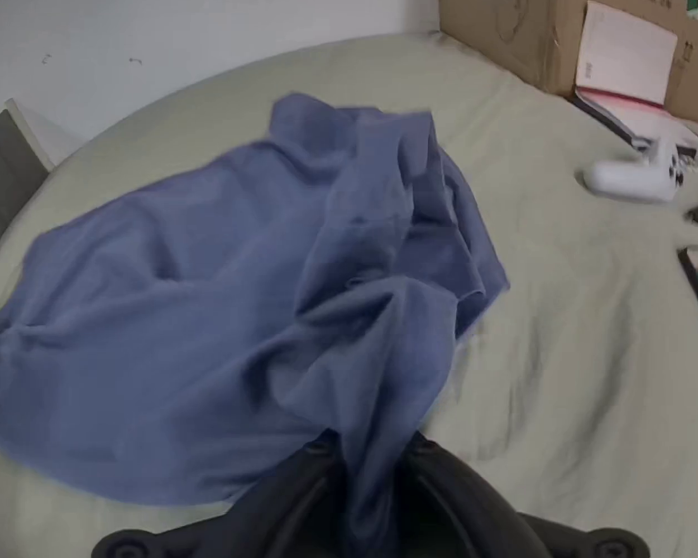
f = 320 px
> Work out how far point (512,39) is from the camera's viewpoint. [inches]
Around 15.9 in.
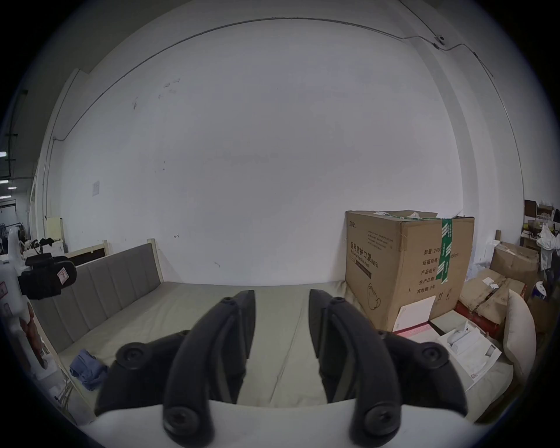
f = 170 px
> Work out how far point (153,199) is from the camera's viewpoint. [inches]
Around 43.7 in.
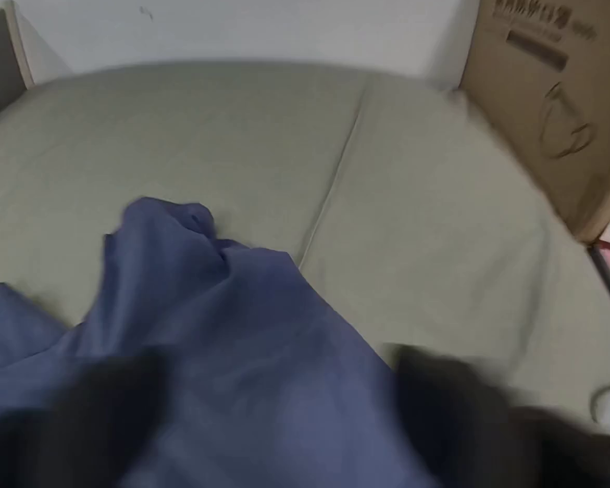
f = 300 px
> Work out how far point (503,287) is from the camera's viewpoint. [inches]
Around 10.2 in.
